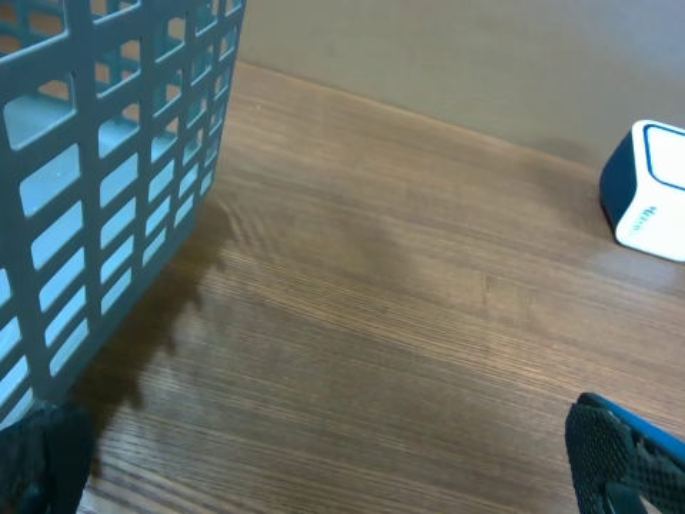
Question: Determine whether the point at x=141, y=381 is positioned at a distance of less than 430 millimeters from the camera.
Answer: Yes.

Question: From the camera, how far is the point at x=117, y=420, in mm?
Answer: About 227 millimeters.

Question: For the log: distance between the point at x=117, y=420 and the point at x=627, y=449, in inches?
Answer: About 8.8 inches.

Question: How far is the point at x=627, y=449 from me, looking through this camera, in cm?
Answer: About 7.7 centimeters.

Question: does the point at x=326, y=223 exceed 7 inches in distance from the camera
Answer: Yes.

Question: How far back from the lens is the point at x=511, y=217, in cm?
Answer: About 45.4 centimeters.

